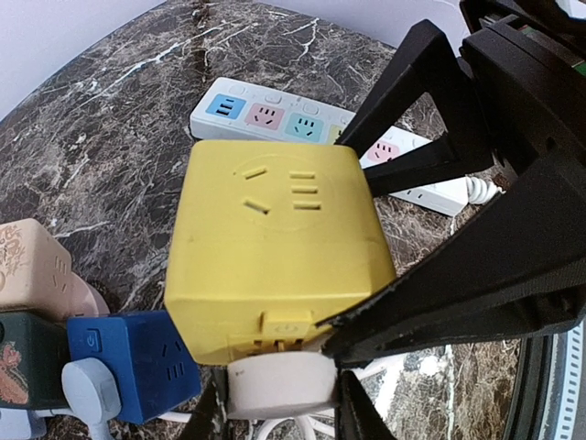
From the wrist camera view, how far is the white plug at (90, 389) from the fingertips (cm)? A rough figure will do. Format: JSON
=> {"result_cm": 11}
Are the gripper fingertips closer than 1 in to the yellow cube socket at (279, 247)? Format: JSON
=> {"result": false}
